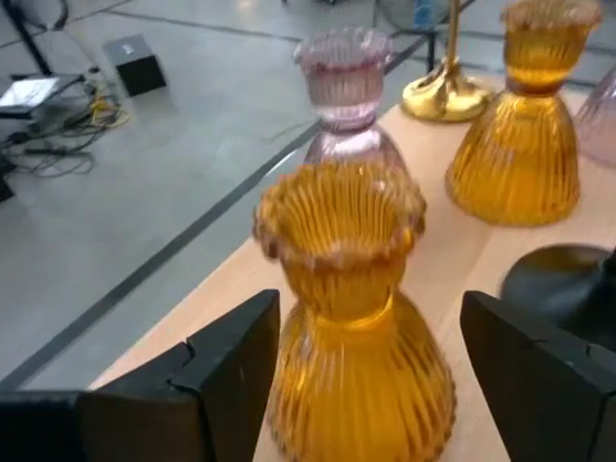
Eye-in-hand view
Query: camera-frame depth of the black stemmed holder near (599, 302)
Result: Around 5.6 inches.
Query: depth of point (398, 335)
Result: Around 4.5 inches.
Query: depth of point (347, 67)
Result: Around 6.2 inches.
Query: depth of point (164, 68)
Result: Around 122.2 inches.
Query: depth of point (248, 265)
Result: Around 8.2 inches.
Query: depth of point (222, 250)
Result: Around 66.1 inches.
